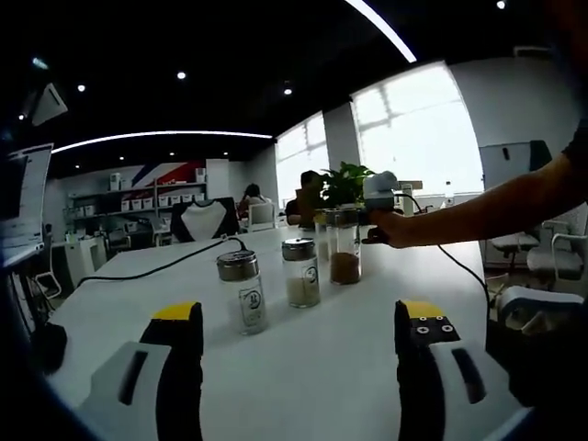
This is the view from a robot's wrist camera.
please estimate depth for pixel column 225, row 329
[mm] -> 188 millimeters
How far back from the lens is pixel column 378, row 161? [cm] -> 250.7 centimeters
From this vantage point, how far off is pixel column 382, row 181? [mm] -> 343 millimeters
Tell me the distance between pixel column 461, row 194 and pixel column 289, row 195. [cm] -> 331.6 centimeters
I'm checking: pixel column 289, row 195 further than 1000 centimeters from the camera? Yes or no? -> No
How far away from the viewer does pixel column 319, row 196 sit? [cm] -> 111.6 centimeters
